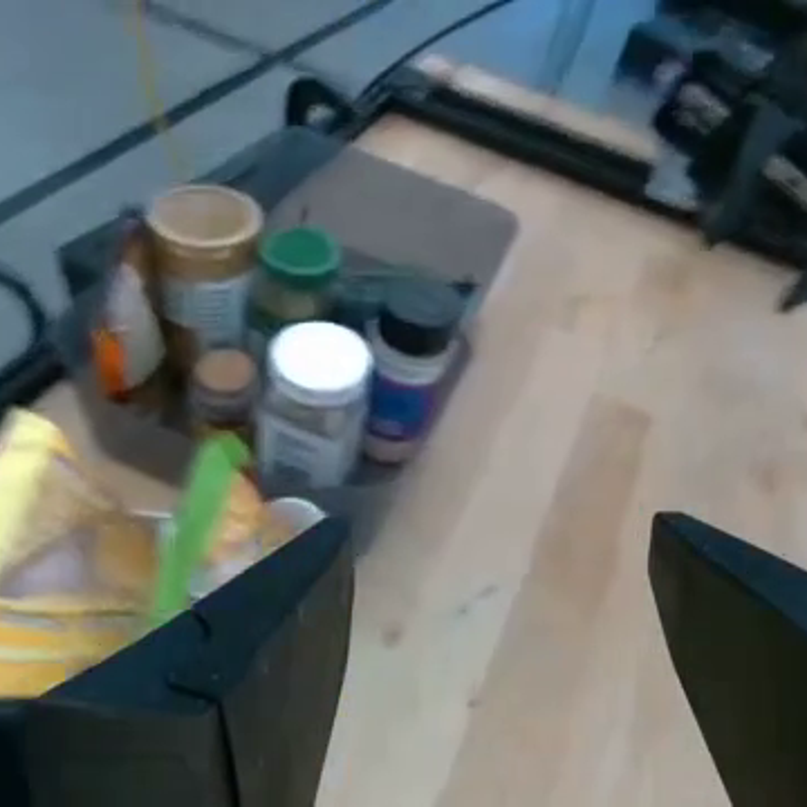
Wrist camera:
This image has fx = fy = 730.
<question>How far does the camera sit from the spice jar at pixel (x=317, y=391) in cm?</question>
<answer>32.7</answer>
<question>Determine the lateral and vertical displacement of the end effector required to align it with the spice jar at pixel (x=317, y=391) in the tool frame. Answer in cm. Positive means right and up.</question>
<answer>-6.1, -4.8</answer>
